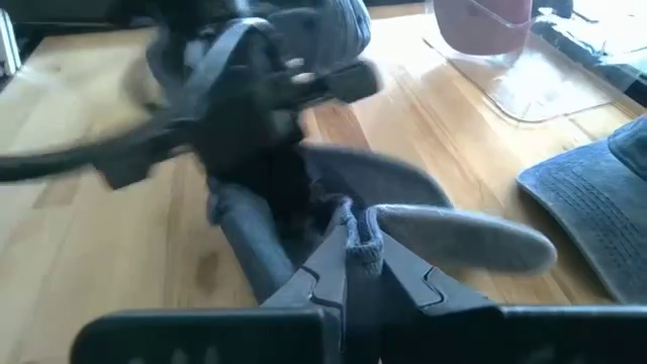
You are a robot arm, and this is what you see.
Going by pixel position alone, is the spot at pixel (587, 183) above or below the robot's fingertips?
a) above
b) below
a
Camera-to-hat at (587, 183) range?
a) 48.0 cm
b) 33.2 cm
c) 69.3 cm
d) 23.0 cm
d
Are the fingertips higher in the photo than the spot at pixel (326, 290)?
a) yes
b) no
a
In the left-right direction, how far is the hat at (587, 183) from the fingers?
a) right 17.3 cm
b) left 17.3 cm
a
